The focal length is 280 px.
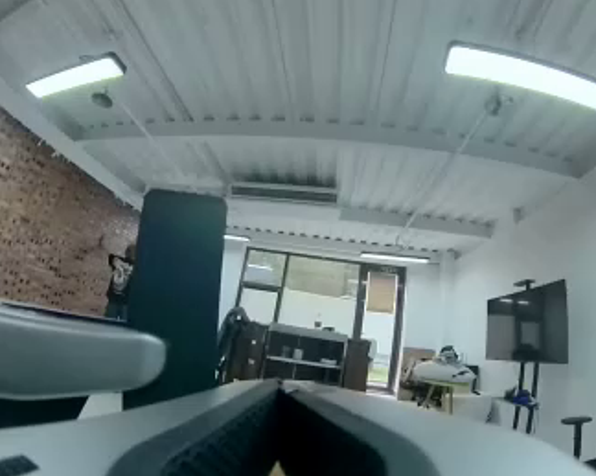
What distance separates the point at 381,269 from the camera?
467.1cm

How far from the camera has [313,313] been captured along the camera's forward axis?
4388mm

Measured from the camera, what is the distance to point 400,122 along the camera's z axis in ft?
8.39

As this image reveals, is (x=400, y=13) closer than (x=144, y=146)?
Yes

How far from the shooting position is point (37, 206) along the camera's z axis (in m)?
2.71

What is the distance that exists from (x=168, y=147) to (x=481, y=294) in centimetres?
490.0

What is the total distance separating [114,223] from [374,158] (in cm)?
408.6

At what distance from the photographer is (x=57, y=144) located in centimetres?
287.1

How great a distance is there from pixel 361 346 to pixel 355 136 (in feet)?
6.75

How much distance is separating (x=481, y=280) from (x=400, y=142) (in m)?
2.75

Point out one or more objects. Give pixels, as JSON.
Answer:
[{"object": "handset", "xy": [175, 285]}]

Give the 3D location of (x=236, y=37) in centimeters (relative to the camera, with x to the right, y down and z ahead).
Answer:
(-45.6, -157.4, 187.7)

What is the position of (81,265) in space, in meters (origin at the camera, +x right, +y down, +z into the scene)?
(-3.225, 0.402, 3.460)

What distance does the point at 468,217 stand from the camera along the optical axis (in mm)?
3976

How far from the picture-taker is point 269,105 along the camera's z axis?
101.63 inches

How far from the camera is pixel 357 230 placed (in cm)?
469.6

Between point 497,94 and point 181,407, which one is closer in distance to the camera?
point 181,407

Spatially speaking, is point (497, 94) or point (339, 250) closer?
point (497, 94)
